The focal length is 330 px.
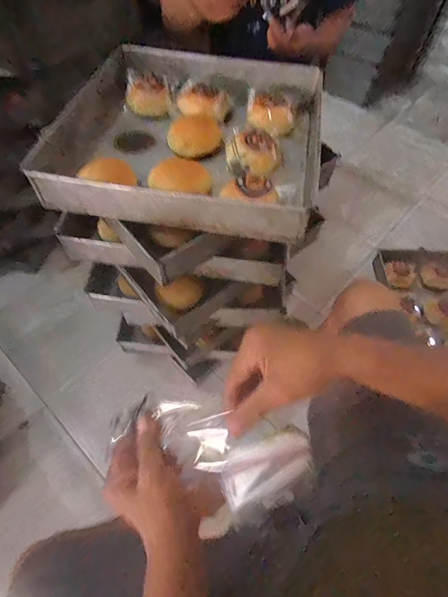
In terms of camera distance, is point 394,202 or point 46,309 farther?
point 394,202

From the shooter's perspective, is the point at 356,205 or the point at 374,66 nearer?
the point at 356,205

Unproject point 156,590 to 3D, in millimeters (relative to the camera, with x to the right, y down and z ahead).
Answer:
(-62, 269, 307)

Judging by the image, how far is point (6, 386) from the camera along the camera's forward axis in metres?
0.94

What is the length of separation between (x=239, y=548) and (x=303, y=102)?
78.3cm

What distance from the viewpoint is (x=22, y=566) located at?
45.3 cm

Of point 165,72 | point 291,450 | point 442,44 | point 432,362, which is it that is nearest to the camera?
point 432,362

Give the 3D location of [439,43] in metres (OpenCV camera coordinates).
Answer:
(1.093, -1.297, 1.691)

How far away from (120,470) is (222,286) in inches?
14.95

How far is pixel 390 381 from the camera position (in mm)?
350

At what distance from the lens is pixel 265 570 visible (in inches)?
16.74

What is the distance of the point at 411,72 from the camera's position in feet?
6.01

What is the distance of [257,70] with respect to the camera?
65.1 centimetres

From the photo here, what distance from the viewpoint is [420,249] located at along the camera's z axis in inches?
43.78

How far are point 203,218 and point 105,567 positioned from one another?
1.661 ft

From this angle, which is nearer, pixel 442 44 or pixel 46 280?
pixel 46 280

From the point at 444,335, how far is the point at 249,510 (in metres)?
0.82

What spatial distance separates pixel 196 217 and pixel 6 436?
2.748 ft

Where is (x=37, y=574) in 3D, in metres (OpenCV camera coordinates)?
(-0.251, 0.370, 0.447)

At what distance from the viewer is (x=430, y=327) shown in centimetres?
100.4

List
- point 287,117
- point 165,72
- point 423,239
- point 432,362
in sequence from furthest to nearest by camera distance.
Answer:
point 423,239 > point 165,72 > point 287,117 > point 432,362

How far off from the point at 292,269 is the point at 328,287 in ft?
0.53

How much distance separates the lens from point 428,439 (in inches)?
17.84
